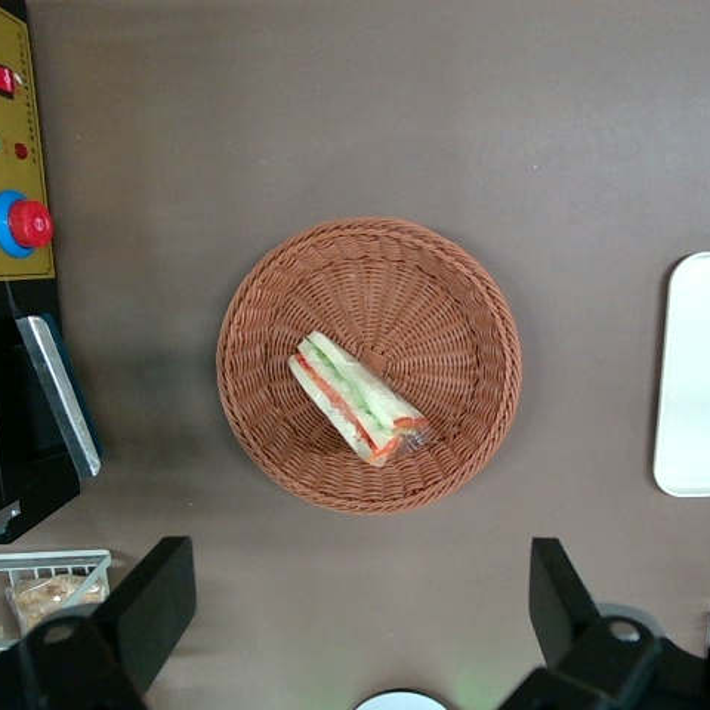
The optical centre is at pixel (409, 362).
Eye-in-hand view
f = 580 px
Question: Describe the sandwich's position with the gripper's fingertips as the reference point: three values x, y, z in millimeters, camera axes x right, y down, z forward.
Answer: -15, -1, 335

